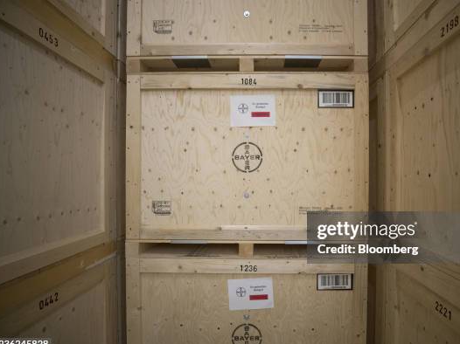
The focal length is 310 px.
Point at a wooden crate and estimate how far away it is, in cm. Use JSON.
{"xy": [207, 147], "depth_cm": 152.1}
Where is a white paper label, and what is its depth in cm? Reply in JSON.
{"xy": [250, 293], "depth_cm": 151.6}
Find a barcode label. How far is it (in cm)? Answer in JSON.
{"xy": [334, 281], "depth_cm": 150.5}
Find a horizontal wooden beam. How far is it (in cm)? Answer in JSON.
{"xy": [256, 78], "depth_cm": 151.5}
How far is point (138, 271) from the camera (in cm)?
152.4
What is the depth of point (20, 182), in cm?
110.9
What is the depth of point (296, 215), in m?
1.528
